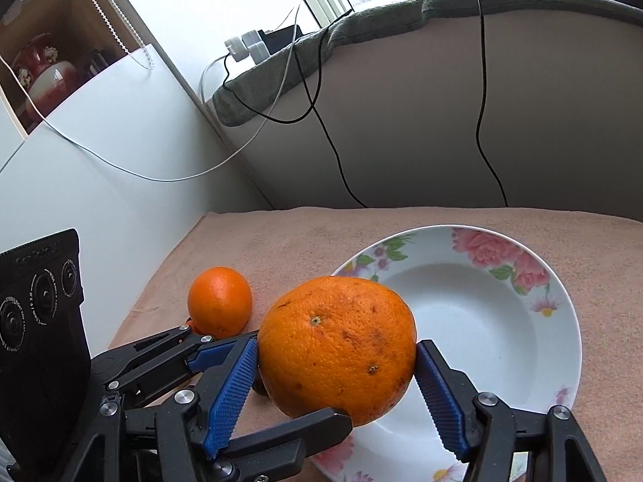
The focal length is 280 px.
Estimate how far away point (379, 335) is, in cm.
10.3
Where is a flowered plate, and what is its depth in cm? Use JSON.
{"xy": [493, 306], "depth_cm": 15.6}
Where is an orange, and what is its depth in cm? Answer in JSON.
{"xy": [337, 343], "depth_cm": 10.0}
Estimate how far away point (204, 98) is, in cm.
43.9
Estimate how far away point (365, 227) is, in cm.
27.4
